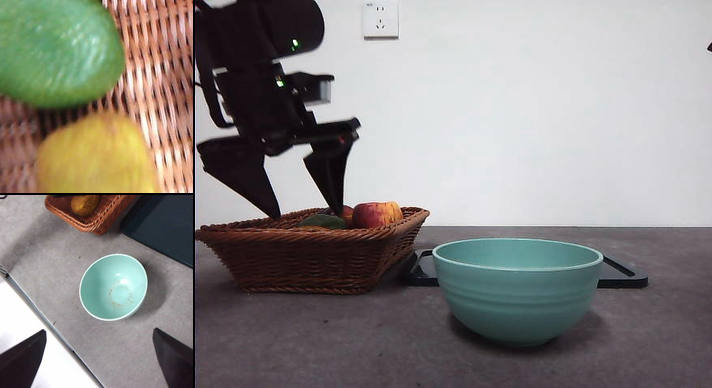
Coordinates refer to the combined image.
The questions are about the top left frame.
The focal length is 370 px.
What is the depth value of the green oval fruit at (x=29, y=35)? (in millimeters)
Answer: 143 millimeters.
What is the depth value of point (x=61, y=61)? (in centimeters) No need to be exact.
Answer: 15 centimeters.
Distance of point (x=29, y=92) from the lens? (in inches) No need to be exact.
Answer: 6 inches.
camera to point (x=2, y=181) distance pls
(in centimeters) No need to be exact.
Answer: 18 centimeters.
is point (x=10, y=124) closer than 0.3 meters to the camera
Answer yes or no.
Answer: Yes.
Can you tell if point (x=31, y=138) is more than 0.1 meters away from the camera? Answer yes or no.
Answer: Yes.
